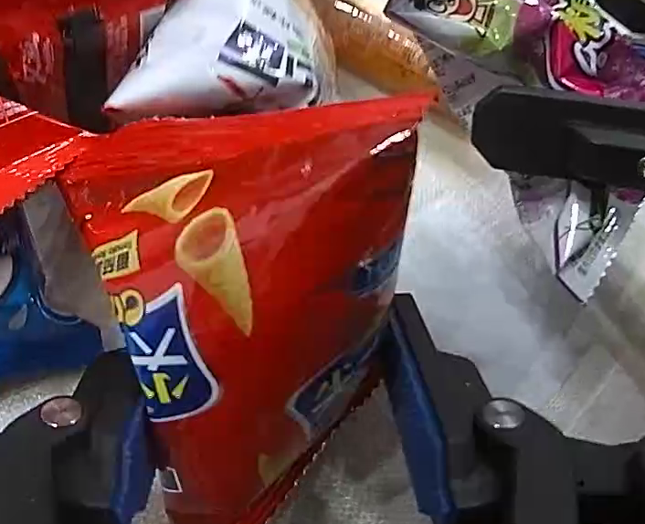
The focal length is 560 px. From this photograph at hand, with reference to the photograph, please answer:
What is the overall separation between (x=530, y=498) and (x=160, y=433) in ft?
0.196

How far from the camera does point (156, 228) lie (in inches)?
3.21

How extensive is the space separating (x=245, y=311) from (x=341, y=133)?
33mm

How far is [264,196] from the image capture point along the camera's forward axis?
8.6 centimetres

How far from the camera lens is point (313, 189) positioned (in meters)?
0.089

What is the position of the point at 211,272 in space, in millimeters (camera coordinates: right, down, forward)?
(-17, 2, 84)

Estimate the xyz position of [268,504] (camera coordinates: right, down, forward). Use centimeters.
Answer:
(-1.1, 5.5, 11.8)

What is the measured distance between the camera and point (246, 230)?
85 mm

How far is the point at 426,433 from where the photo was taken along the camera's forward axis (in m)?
0.088

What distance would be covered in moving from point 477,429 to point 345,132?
0.052 metres

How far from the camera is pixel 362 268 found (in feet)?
0.322

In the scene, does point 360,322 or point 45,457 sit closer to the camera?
point 45,457

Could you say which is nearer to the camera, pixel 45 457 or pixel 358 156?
pixel 45 457

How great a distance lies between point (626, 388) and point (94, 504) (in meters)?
0.226

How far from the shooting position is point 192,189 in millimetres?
83

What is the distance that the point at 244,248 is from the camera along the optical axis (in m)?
0.086

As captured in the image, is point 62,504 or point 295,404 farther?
point 295,404

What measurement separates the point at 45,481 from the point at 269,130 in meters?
0.065

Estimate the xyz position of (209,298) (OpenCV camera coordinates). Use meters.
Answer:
(-0.017, 0.006, 0.085)

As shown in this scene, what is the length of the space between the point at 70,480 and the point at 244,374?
33mm

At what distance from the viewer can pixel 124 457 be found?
78 mm
